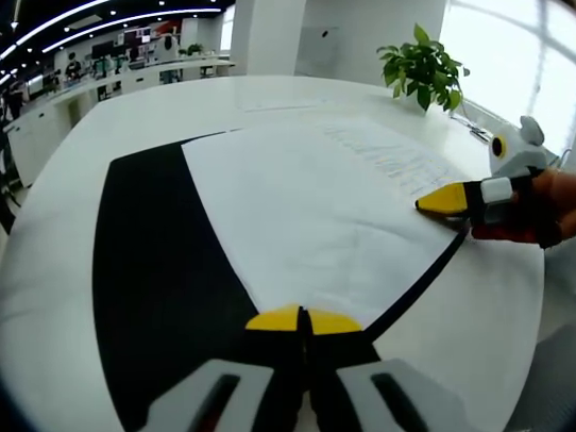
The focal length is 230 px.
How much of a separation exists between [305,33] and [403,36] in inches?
67.38

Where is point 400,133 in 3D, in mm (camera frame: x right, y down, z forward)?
(246, -181, 427)

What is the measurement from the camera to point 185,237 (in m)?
0.160

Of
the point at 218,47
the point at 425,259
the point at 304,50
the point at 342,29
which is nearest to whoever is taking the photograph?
the point at 425,259

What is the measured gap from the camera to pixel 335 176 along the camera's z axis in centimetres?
23.5

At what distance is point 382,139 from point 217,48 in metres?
7.540

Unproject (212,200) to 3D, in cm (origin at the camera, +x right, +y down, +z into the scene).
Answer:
(-6.9, -1.3, 19.5)

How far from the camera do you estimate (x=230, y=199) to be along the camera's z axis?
0.647ft

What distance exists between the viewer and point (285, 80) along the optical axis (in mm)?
828

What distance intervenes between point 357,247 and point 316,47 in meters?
3.667

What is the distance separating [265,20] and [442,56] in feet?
7.725

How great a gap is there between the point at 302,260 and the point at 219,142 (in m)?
0.212

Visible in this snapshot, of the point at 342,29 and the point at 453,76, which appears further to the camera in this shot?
the point at 342,29

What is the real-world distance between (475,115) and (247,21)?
279.2cm

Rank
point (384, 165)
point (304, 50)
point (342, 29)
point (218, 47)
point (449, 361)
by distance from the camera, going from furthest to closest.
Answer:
point (218, 47) > point (304, 50) > point (342, 29) > point (384, 165) > point (449, 361)

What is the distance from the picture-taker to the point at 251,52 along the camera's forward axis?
215.6 centimetres

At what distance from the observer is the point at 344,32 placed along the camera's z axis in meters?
2.271

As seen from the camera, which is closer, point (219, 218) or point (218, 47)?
point (219, 218)

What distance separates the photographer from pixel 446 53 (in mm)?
550

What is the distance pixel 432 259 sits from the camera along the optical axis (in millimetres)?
154

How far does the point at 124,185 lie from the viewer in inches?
7.90

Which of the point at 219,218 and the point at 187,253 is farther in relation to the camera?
the point at 219,218

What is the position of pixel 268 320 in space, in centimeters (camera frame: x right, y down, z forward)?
(-1.0, 5.0, 9.9)
